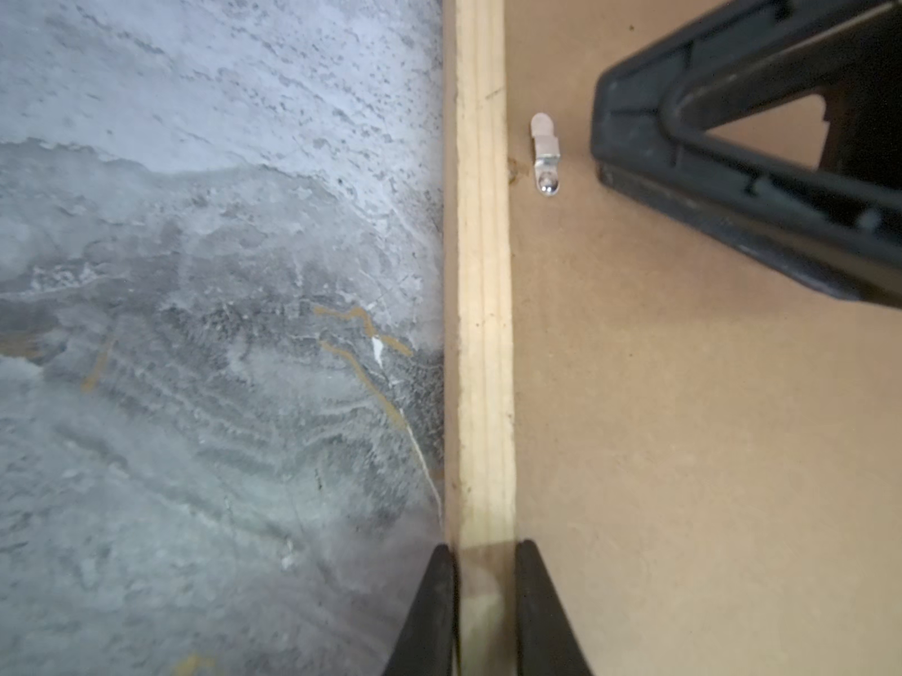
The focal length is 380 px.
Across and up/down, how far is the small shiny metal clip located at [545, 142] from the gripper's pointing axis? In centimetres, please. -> Move 2.0 centimetres right and 8.9 centimetres up.
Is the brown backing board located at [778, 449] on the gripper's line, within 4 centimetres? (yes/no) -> No.
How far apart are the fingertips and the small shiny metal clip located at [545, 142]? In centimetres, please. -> Looks like 11.2 centimetres.
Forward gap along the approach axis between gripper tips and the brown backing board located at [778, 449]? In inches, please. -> About 1.2 inches along the axis.
